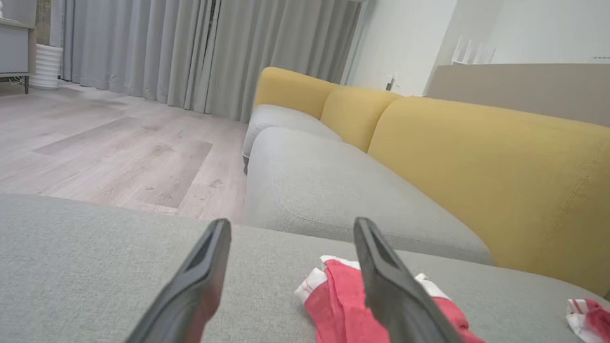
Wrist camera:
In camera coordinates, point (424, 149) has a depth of 123.3 cm.
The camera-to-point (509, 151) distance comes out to 85.2 cm.
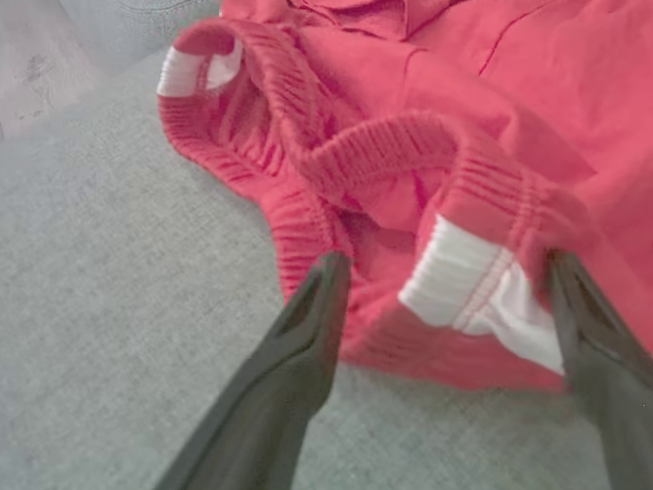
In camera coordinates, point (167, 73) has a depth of 19.9 cm.
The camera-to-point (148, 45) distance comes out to 50.8 cm.
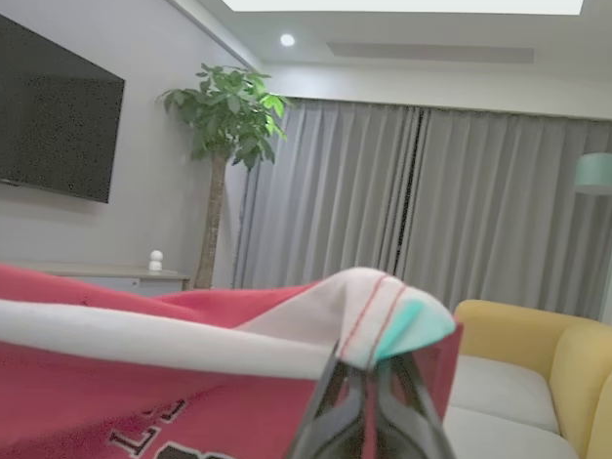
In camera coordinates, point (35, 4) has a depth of 256.3 cm.
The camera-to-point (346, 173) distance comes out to 402.3 cm.
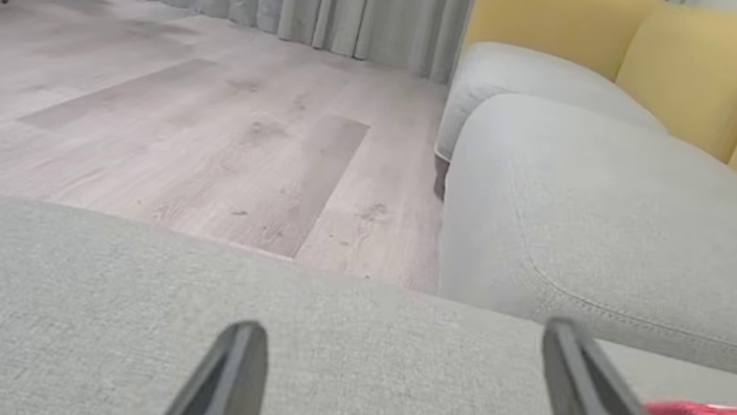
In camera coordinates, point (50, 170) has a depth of 139.9 cm.
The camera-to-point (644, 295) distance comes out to 62.4 cm.
